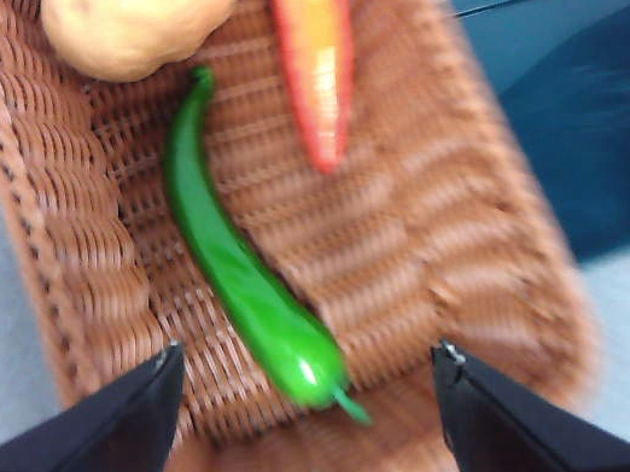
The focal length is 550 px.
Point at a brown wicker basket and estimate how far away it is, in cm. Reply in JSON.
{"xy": [429, 239], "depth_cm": 26.8}
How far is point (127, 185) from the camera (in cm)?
25.8
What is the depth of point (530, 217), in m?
0.231
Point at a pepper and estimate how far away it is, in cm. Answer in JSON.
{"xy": [295, 348], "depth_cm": 22.2}
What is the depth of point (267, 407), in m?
0.249
